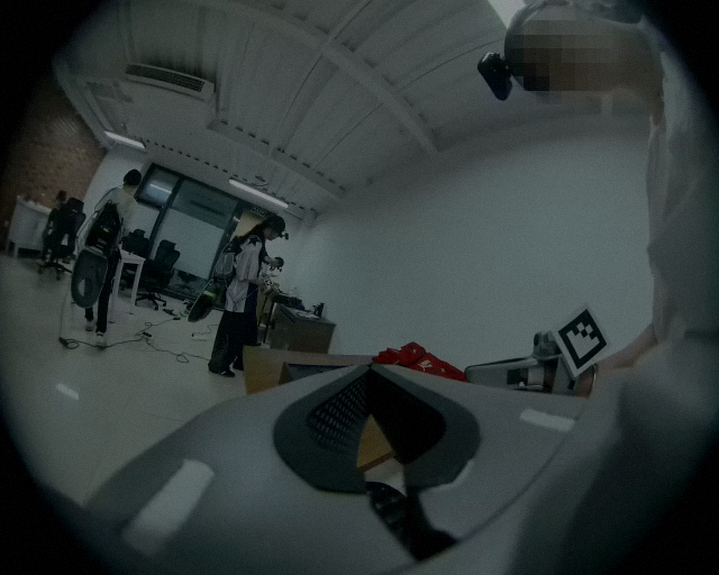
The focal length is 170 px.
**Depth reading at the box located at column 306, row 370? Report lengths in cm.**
43 cm

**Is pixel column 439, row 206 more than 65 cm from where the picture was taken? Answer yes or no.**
yes

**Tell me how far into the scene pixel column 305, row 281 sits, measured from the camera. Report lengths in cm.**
283 cm

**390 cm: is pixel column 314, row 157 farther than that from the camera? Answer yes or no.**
no

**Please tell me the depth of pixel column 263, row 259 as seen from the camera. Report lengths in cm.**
134 cm

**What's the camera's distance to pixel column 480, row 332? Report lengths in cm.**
86 cm

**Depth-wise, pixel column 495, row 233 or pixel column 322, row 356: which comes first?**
pixel column 322, row 356

